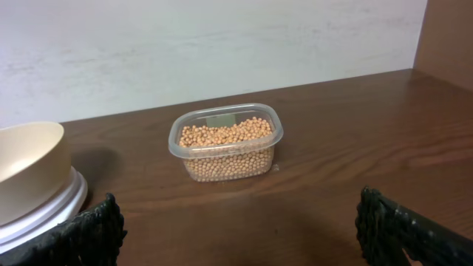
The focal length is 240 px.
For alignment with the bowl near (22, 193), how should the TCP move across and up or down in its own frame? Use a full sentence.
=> It's 233 mm to the left and 98 mm down in the gripper's frame.
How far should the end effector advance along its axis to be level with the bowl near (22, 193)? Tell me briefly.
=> The bowl near (22, 193) is 135 mm ahead.
